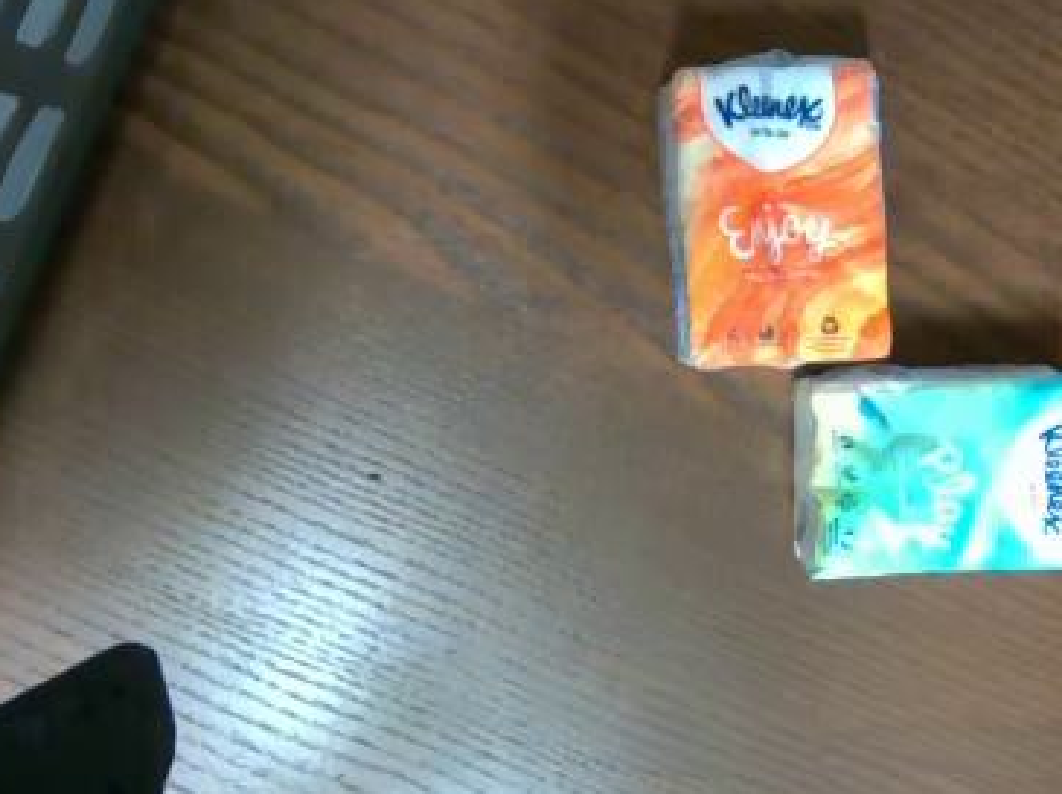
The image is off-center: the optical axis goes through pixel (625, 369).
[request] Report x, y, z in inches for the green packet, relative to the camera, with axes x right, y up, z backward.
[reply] (3.1, -0.8, -9.3)
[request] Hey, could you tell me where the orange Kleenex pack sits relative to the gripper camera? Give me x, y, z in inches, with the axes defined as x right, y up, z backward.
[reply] (1.4, 2.4, -9.0)
